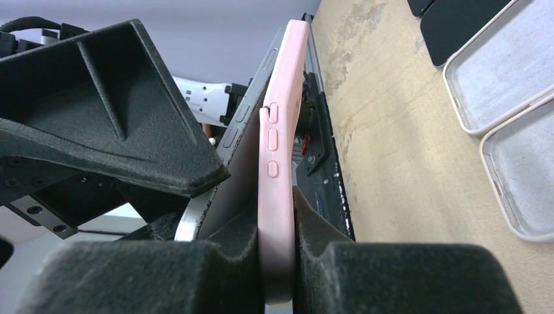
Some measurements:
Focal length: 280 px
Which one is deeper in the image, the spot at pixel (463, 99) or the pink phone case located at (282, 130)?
the spot at pixel (463, 99)

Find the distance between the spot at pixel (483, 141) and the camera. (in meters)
about 0.197 m

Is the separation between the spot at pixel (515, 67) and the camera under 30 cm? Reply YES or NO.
YES

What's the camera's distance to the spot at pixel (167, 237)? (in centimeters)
about 17.1 cm

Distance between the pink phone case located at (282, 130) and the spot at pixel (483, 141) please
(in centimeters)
about 16.8 cm

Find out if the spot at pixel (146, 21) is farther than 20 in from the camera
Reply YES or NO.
YES

